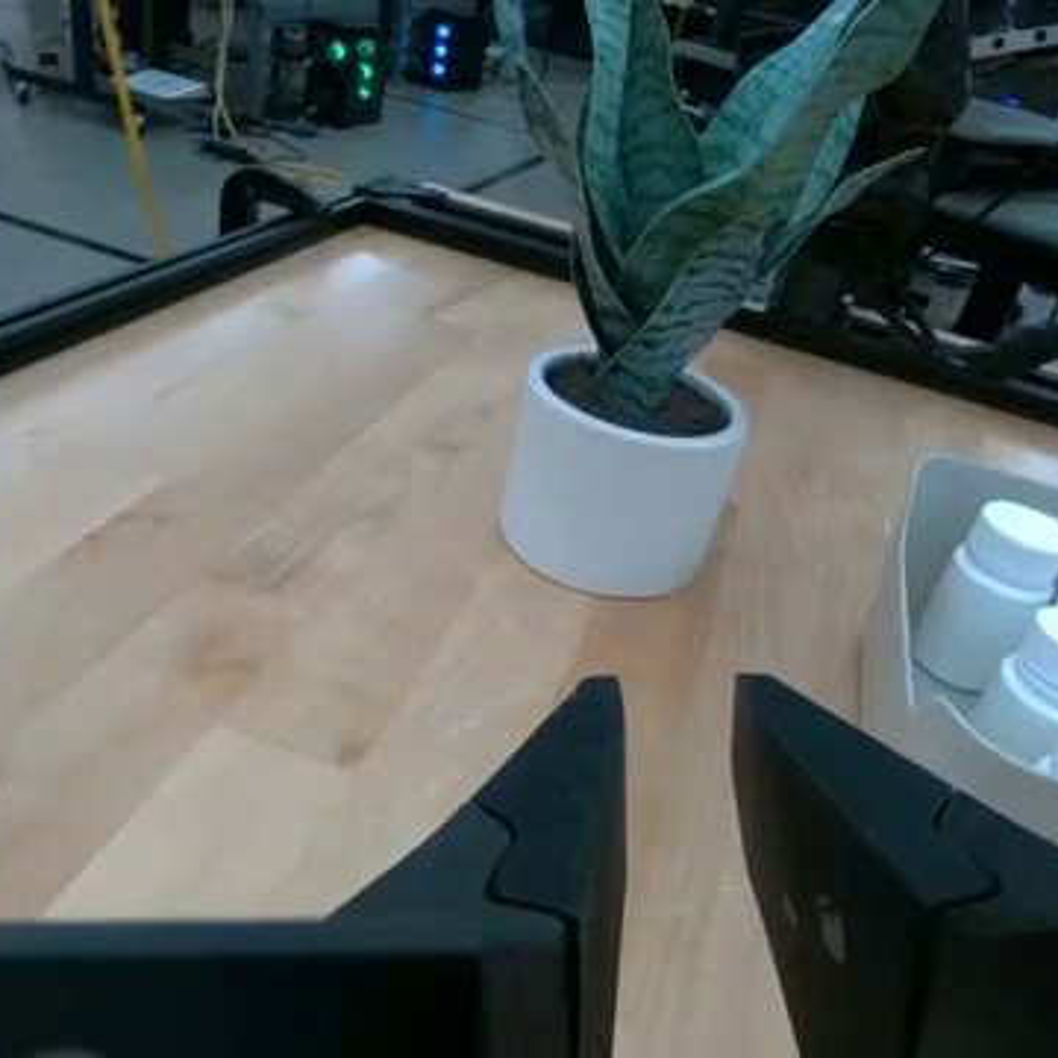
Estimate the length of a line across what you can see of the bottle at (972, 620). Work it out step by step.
Real span ≈ 7.7 cm
Endpoints: (936, 678), (1041, 515)
Apparent span = sqrt((1041 - 936)^2 + (678 - 515)^2) = 194 px
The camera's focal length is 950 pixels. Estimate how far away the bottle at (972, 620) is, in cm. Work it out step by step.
Depth = focal length * real span / apparent span = 950 * 7.7 / 194 = 37.7 cm
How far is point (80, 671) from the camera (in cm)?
30.5
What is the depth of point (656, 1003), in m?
0.248
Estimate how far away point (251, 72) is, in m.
4.397
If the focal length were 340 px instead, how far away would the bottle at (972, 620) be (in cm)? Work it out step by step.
Depth = focal length * real span / apparent span = 340 * 7.7 / 194 = 13.5 cm
